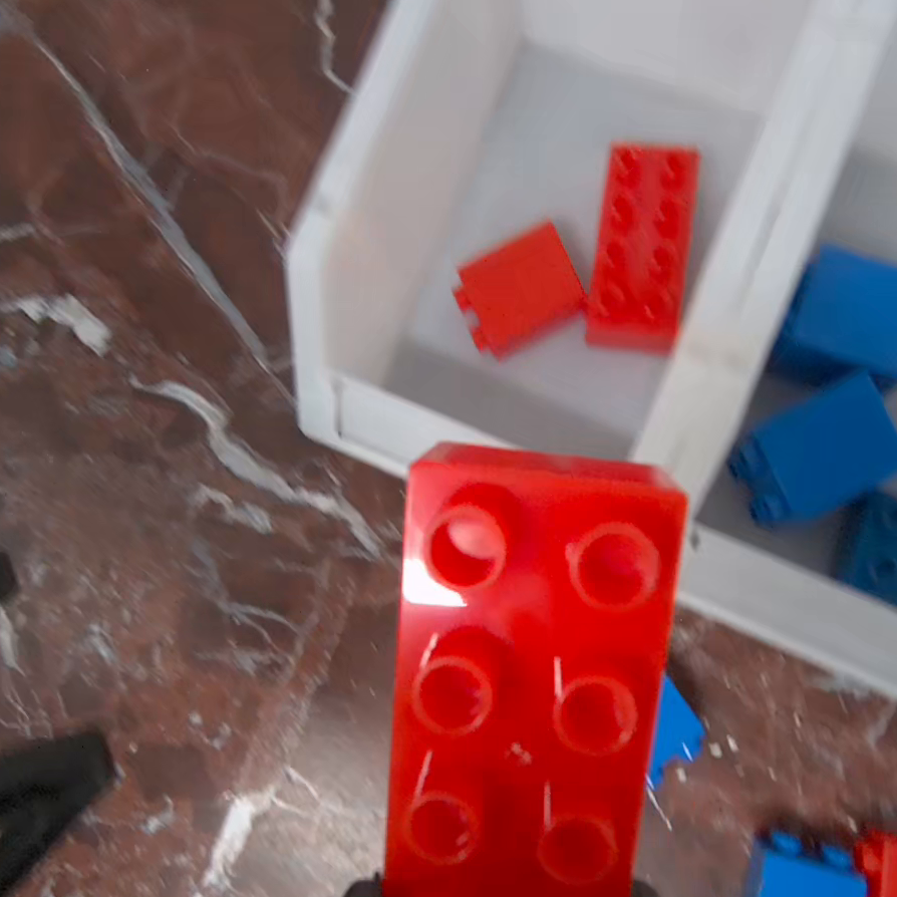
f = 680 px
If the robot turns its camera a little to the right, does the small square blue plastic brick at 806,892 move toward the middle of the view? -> Yes
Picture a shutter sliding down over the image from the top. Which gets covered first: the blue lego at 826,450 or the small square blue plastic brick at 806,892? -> The blue lego
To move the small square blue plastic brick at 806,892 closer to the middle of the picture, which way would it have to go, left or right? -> Left
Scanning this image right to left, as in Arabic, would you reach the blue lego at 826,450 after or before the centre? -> Before
